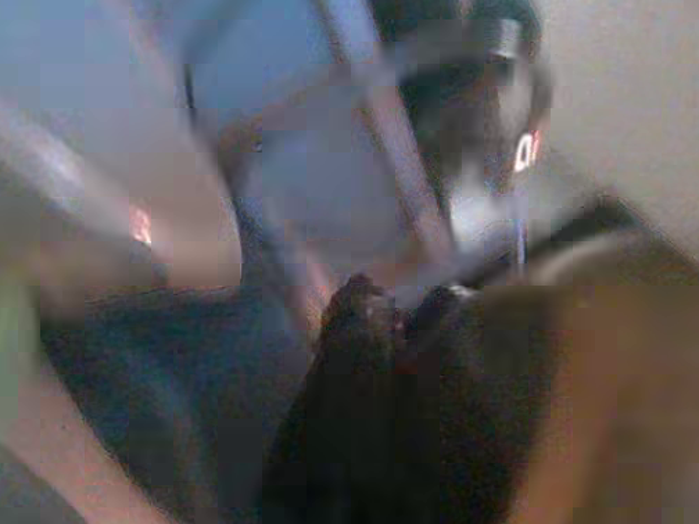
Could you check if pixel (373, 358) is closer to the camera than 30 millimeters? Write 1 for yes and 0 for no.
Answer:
0
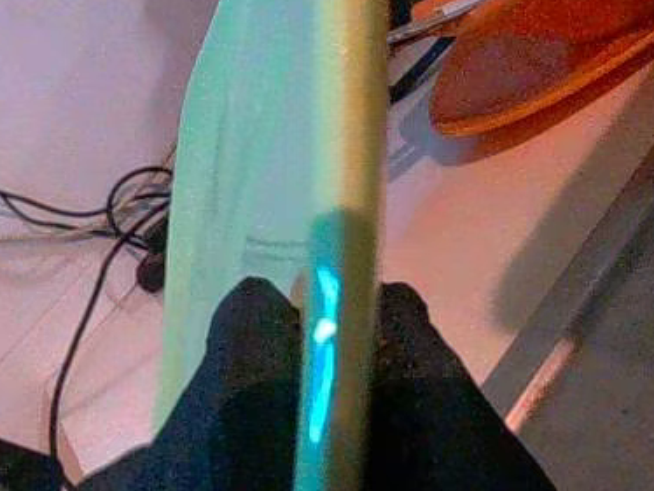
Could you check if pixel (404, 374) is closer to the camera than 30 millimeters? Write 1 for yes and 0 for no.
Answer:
0
